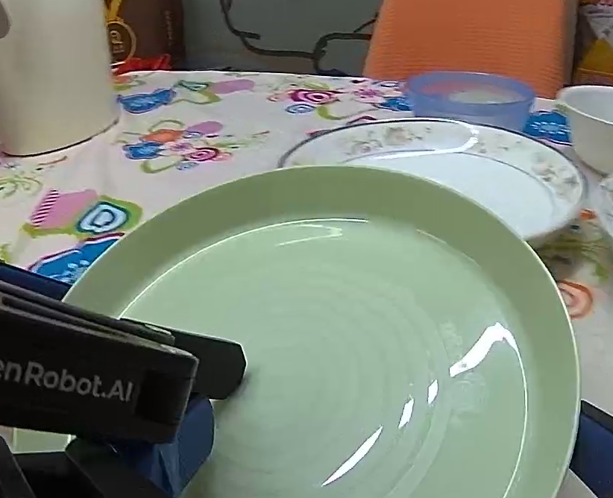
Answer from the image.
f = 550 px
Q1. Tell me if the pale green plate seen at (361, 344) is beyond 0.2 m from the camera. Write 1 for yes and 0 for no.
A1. 0

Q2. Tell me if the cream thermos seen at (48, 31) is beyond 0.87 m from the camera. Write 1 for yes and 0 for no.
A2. 0

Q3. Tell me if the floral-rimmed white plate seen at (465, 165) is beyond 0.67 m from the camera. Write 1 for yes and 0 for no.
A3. 0

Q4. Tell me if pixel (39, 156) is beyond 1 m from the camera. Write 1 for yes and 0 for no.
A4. 0

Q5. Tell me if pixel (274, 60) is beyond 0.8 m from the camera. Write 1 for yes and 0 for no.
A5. 1

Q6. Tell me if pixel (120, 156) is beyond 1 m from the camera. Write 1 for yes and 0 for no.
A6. 0

